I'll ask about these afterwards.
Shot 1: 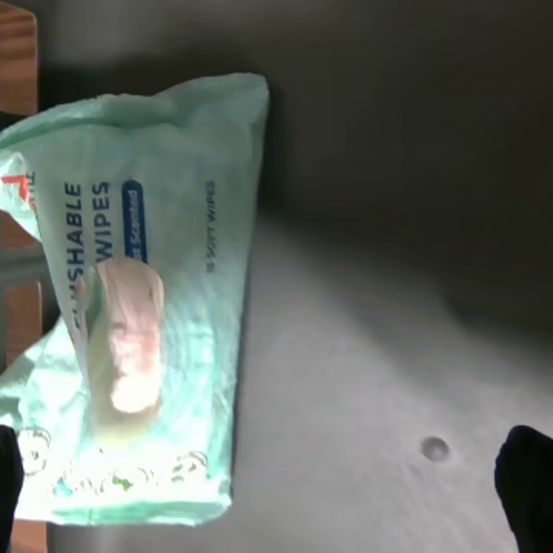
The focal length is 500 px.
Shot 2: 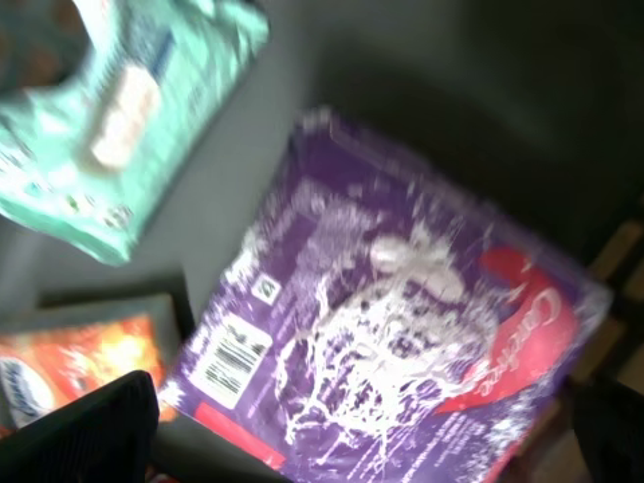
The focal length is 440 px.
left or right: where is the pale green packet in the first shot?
left

